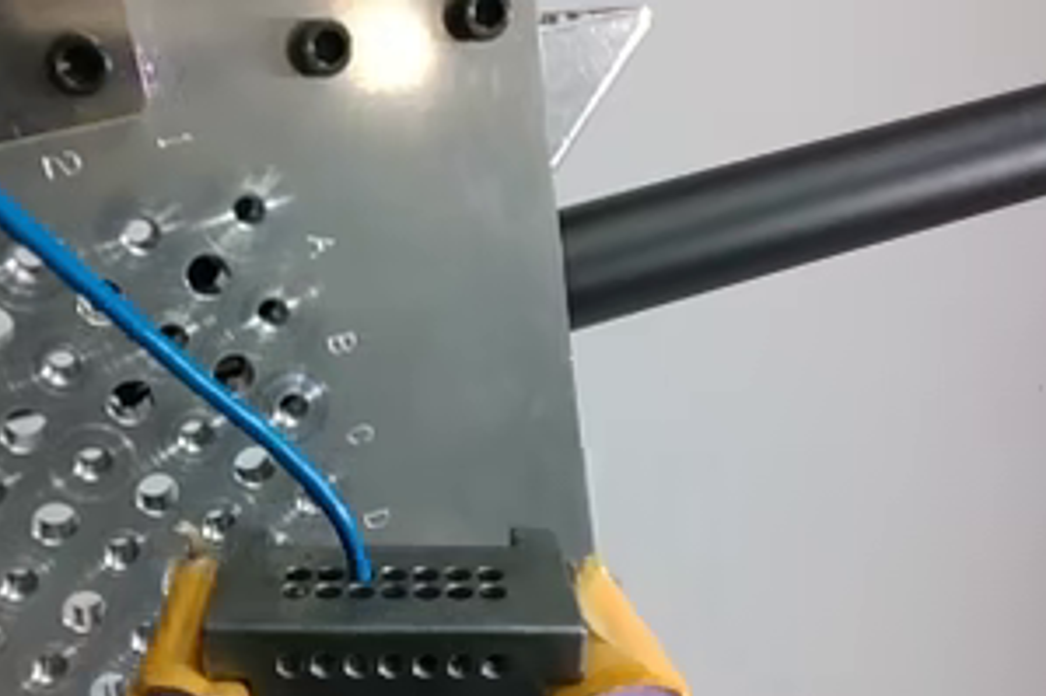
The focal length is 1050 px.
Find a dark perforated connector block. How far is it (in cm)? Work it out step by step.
Location: (456, 634)
Edges: (208, 619), (578, 619)
Size in pixels = 578 - 208 = 370 px
Actual size ≈ 3.9 cm
Depth = focal length × actual size / size in pixels = 1050 × 3.9 / 370 = 11.1 cm
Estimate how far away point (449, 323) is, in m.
0.215
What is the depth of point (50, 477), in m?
0.201
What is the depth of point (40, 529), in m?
0.204
